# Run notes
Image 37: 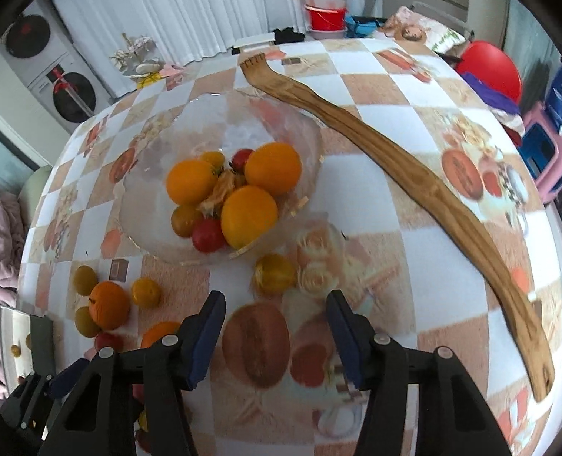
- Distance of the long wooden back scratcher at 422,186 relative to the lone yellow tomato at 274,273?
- About 114 mm, straight-line.
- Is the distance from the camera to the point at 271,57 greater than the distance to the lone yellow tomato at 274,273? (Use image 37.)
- Yes
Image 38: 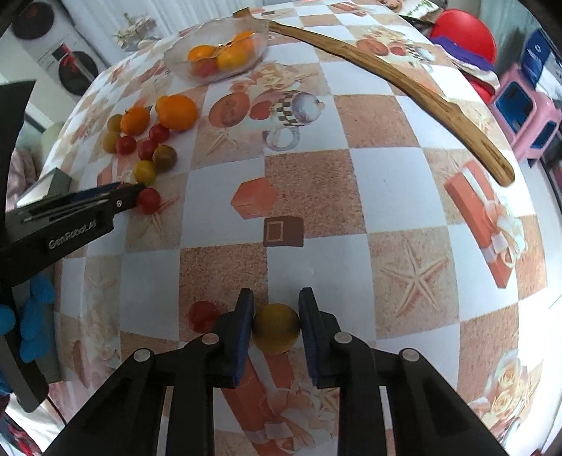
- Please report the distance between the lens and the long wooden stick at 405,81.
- The depth is 160 mm.
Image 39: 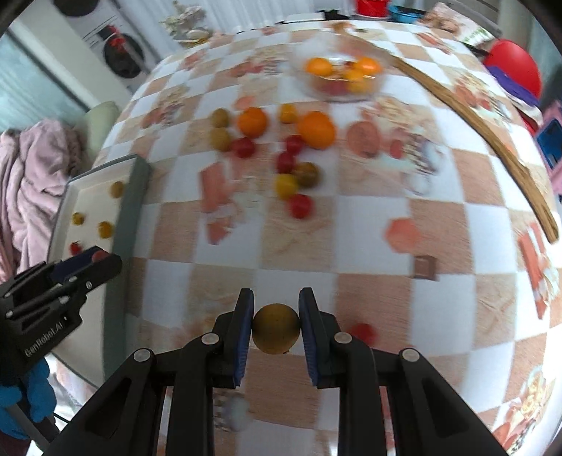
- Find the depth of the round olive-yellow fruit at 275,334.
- The round olive-yellow fruit at 275,334 sits about 98 mm away.
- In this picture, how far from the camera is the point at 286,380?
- 147 mm or so.
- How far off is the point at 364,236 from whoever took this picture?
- The point at 364,236 sits about 174 mm away.
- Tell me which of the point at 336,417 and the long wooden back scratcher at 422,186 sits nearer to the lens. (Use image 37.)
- The point at 336,417, it seems.
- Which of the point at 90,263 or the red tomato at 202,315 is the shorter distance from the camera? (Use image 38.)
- That's the red tomato at 202,315.
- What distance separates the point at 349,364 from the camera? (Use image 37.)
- I'd say 74 mm.
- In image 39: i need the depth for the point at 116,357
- 168 mm.
